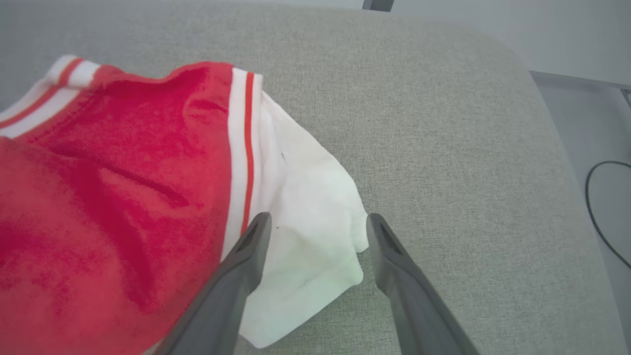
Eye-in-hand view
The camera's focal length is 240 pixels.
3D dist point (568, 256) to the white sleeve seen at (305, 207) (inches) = 8.4
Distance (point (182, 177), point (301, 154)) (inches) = 2.6
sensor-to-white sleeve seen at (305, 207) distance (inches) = 5.4
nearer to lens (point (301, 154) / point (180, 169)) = point (180, 169)
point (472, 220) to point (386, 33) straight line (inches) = 7.7
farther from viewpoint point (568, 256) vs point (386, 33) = point (386, 33)
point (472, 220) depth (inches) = 7.1
